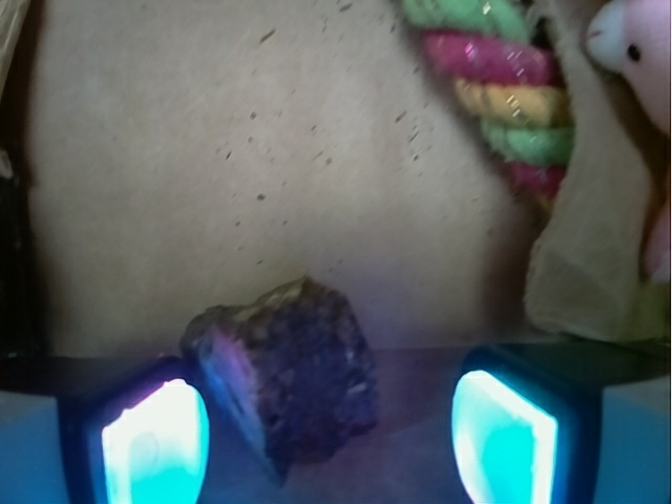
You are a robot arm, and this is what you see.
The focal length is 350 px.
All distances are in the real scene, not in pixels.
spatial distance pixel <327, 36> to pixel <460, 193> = 5.0 cm
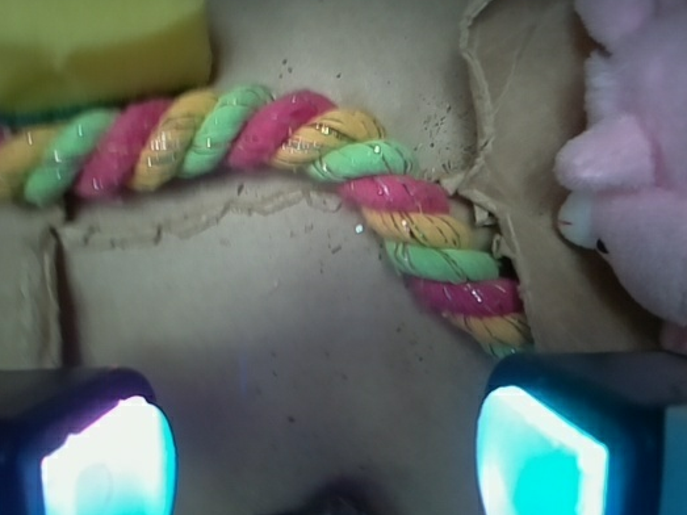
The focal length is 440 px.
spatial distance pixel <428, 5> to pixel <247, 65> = 4.8 cm
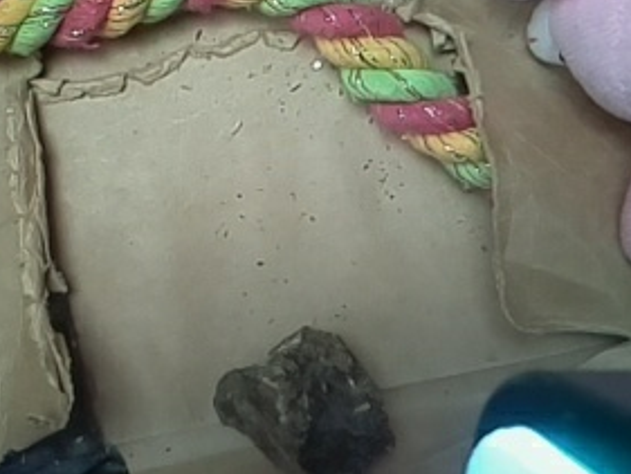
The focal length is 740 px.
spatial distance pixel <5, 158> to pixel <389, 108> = 9.8 cm
